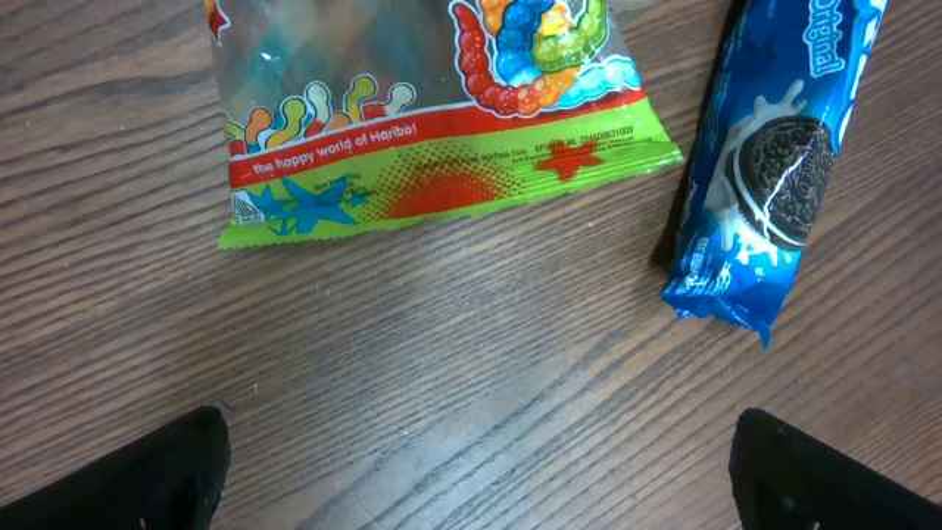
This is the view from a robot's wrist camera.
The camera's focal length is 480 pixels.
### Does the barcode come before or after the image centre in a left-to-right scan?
Before

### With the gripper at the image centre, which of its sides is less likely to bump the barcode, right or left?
Right

